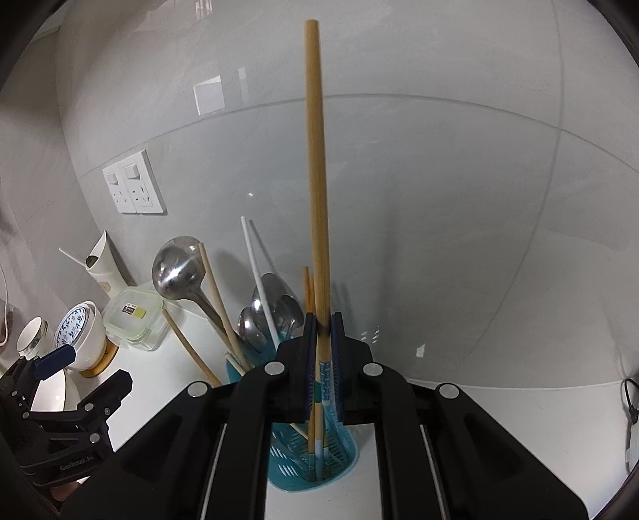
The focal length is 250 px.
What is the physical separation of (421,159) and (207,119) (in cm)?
17.3

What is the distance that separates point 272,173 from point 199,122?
0.286 feet

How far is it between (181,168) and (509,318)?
14.33 inches

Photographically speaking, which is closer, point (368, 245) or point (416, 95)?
point (416, 95)

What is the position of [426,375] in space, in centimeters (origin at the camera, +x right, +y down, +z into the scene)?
(14.0, 15.9, 29.5)

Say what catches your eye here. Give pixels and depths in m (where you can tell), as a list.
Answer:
- steel ladle (175, 265): 0.195 m
- blue slotted utensil holder (339, 460)

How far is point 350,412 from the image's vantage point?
0.063 m

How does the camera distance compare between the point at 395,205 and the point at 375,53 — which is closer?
the point at 375,53

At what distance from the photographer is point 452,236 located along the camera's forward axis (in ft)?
0.535

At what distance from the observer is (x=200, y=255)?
203mm

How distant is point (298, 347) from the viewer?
93mm

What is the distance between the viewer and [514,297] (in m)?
0.171

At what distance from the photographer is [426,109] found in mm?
116

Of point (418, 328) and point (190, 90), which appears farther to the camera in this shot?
point (418, 328)

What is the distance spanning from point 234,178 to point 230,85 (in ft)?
0.274

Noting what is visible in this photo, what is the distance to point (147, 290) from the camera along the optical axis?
42.9 centimetres

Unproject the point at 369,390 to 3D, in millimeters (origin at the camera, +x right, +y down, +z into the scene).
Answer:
(14, 41, 70)

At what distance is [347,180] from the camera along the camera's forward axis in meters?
0.167
